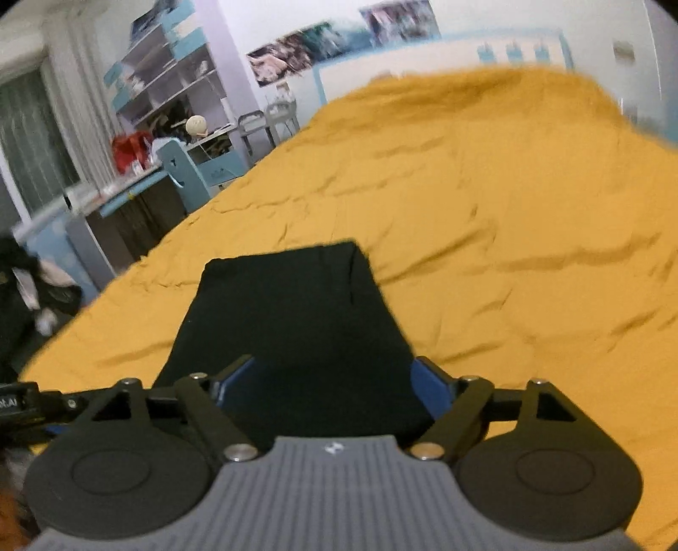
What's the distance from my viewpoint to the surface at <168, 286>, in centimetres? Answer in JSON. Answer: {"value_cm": 56.4}
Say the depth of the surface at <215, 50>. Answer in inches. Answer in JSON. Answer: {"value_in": 66.1}
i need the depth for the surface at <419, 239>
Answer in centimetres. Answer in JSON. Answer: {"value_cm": 45.1}
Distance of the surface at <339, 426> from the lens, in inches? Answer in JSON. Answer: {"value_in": 9.3}
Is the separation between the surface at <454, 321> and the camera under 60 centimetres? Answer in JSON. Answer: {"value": true}
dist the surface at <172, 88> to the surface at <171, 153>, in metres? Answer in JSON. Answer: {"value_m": 1.445}
